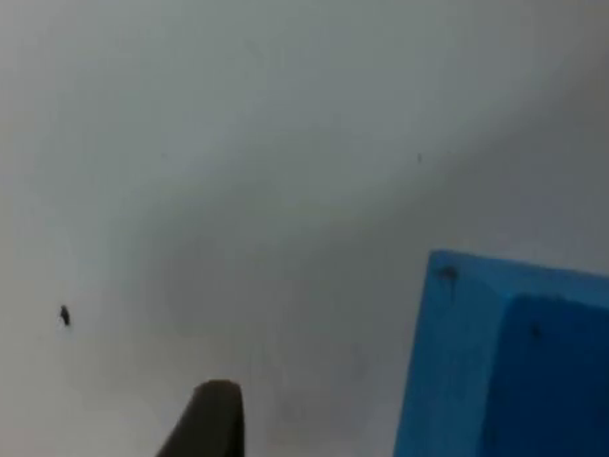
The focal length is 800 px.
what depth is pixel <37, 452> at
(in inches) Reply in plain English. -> The distance from the camera to pixel <37, 452> is 5.4 in.
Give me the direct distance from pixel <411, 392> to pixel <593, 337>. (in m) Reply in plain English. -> Going straight from pixel <411, 392> to pixel <593, 337> covers 0.046 m.
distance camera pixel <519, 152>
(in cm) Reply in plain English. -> The z-distance from the camera to pixel <519, 152> is 13.7 cm.
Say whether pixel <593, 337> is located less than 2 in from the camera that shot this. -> Nope.
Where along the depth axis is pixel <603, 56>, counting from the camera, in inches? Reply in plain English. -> Pixel <603, 56> appears at a camera distance of 5.4 in.
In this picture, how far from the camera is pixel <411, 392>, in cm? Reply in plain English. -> The range from the camera to pixel <411, 392> is 13.2 cm.
